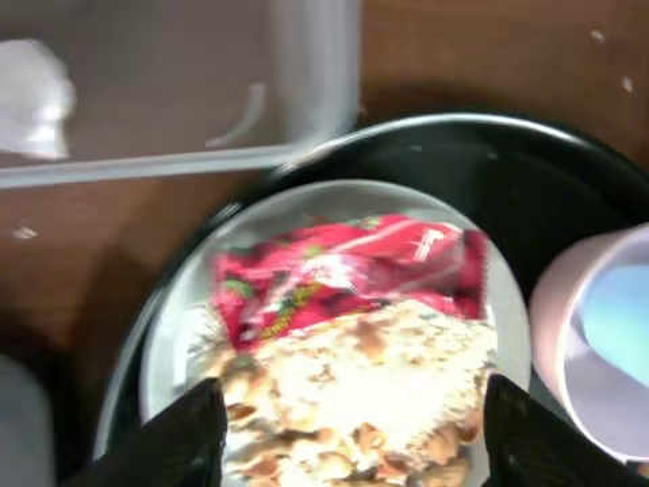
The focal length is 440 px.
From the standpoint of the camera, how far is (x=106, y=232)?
21.2 centimetres

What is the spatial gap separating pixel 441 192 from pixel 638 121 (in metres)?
0.14

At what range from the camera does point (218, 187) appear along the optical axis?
0.22m

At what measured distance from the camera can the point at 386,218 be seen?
0.19 metres

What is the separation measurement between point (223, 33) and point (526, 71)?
0.532 ft

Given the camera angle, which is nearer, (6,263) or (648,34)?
(6,263)

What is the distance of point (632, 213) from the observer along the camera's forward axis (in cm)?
24.2

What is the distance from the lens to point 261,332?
194mm

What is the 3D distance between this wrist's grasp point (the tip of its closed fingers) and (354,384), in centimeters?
11.7

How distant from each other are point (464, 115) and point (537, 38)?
0.256 feet

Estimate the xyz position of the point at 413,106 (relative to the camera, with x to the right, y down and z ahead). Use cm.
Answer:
(4.7, -7.2, 22.8)

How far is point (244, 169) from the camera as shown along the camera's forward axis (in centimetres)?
21.7

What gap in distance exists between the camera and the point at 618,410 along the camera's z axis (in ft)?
0.75

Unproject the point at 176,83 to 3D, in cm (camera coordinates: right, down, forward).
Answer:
(-6.9, -7.5, 21.0)

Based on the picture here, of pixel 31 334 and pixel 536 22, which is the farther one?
pixel 536 22

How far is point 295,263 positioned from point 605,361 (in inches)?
7.86

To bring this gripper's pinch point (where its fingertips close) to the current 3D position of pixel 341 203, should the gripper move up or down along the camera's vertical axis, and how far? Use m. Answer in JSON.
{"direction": "up", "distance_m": 0.053}

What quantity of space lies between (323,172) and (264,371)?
9.7 cm

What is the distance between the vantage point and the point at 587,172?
23.4 cm

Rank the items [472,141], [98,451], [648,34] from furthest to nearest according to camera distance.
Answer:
[648,34] > [472,141] > [98,451]

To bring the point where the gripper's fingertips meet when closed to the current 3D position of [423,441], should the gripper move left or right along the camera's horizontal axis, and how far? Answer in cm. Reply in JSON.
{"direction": "right", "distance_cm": 4.6}

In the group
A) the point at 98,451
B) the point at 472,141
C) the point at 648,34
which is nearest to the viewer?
the point at 98,451

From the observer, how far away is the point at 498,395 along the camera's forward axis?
3.30 inches

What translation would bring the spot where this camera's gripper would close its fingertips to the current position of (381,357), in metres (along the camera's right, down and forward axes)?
(0.021, 0.021, 0.116)

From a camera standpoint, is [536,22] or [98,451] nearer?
[98,451]

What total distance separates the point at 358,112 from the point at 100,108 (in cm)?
12.1

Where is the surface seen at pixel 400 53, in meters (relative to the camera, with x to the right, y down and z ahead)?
(0.040, -0.099, 0.225)
